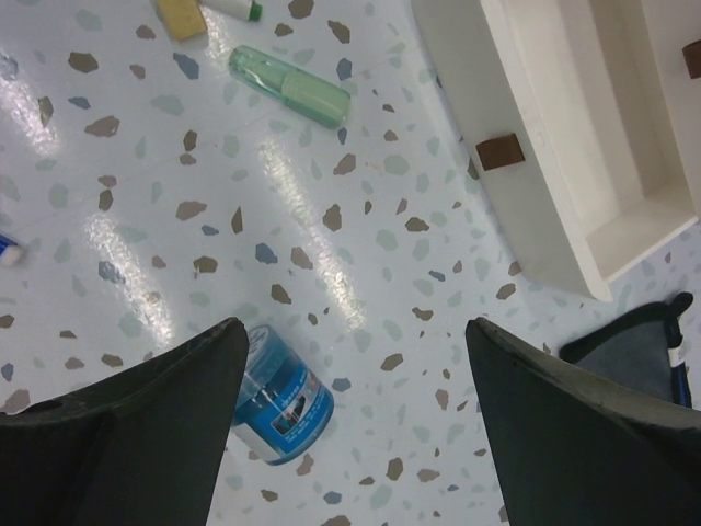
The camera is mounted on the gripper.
Q1. what is distance of the spot at <383, 78> to the camera
No need to be exact.
A1. It's roughly 321 millimeters from the lens.

Q2. Next, the distance between the spot at <283, 159> and the spot at <427, 68>. No need to be exact.
A2. It's about 133 millimeters.

Q3. What's the camera's distance to the spot at <265, 438>? No need to be exact.
A3. Depth: 269 millimeters.

Q4. Distance between the spot at <383, 78> and the spot at <344, 250> please
No need to be exact.
A4. Close to 132 millimeters.

Q5. depth check: the spot at <398, 219> vs the spot at <273, 58>, which is farther
A5. The spot at <398, 219> is more distant.

Q6. If you stretched a string from the spot at <265, 438> straight to the spot at <398, 219>, how long would it be? No need to be exact.
A6. About 185 millimeters.

